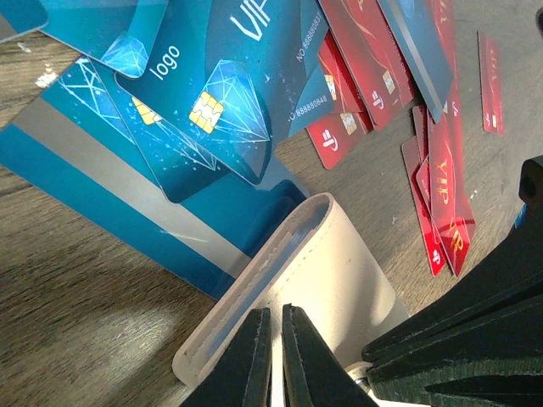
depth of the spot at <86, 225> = 8.1cm
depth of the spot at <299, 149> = 13.2cm
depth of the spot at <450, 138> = 22.4cm
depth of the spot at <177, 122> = 9.6cm
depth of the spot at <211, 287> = 10.4cm
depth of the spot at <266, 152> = 11.8cm
